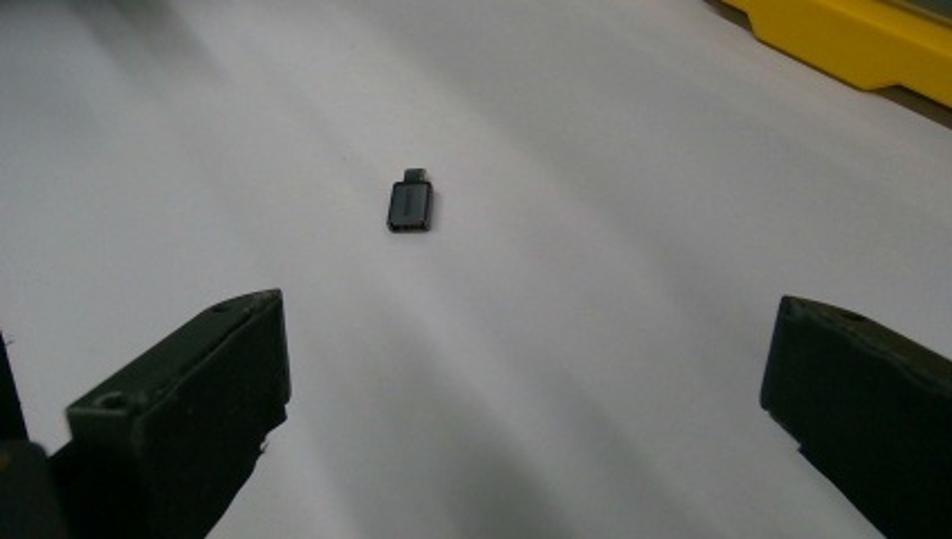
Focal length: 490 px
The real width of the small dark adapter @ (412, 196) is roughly 15 mm.
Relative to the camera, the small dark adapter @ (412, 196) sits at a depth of 175 mm.
